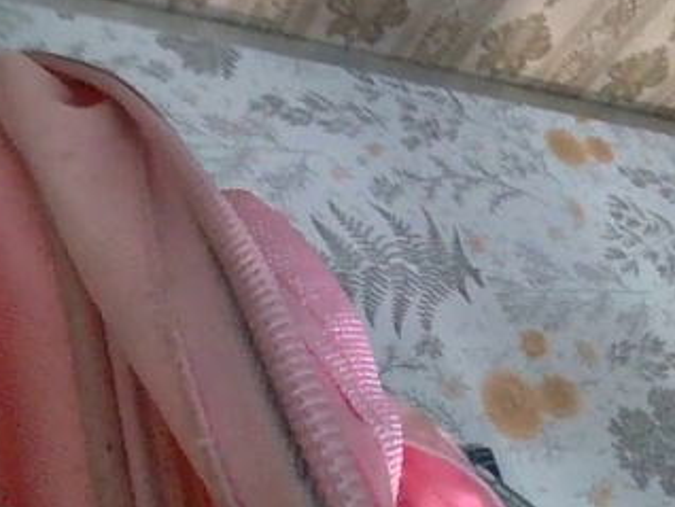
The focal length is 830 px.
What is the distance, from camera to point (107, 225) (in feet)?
0.281

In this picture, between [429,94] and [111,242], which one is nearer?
[111,242]

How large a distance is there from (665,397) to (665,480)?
67 millimetres

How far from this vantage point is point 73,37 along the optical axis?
522 millimetres

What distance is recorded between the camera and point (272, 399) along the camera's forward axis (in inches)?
2.92

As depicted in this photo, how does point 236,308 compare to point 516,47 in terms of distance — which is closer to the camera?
point 236,308

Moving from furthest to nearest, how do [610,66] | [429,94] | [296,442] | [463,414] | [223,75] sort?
[610,66]
[429,94]
[223,75]
[463,414]
[296,442]

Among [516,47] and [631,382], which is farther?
[516,47]

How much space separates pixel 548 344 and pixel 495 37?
27.3 cm

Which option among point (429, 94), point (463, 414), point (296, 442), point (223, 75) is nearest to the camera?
point (296, 442)

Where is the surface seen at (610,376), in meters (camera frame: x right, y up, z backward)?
(0.188, -0.085, -0.563)

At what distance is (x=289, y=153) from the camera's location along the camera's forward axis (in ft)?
1.794

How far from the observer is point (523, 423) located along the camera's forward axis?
20.00 inches

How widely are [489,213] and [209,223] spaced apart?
0.533m

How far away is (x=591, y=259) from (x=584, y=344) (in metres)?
0.082

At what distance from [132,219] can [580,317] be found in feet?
1.757

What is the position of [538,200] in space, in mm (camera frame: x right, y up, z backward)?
(154, 40, -636)

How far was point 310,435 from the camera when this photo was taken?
73 millimetres

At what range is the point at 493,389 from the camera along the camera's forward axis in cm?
51.2

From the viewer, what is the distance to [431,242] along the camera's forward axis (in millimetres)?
559

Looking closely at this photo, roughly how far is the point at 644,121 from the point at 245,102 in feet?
1.363

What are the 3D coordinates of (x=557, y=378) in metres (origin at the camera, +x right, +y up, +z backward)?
(0.145, -0.083, -0.541)

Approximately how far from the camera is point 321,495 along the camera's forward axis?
2.77 inches
